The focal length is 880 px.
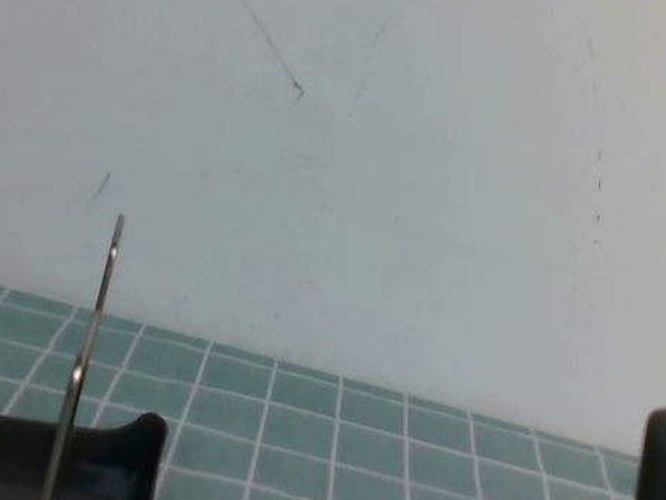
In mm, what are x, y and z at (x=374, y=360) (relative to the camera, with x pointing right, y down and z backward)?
(30, 80, -640)

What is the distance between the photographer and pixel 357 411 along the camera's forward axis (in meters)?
0.60

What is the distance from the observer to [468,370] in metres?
0.64

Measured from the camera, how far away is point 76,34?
56.0 centimetres

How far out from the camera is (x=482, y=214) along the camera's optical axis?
584 mm

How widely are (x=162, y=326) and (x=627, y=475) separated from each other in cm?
34.6

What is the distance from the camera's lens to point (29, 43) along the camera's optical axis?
566 millimetres

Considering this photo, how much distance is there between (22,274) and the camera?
630 mm

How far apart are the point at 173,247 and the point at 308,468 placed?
18.2 centimetres

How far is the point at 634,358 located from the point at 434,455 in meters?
0.16

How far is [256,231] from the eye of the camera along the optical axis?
605mm

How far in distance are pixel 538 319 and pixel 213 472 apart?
24.7cm

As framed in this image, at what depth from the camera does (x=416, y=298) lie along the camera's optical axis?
617mm

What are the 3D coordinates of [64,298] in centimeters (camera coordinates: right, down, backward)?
(-18.9, 3.4, -63.3)

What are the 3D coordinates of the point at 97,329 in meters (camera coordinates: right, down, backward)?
(-0.157, 0.053, -0.596)

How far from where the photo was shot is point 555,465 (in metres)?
0.62

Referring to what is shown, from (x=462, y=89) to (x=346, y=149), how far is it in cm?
8.3

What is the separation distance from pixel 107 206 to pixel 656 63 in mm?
366
